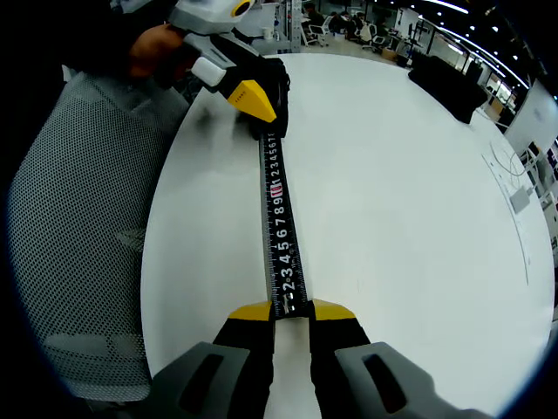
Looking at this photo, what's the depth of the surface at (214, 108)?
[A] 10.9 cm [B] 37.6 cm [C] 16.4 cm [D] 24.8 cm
D
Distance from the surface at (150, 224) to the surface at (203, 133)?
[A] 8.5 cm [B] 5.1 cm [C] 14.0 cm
C
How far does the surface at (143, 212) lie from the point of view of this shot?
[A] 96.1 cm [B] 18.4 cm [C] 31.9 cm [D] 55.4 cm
B
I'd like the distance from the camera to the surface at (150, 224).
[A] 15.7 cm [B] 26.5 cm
A
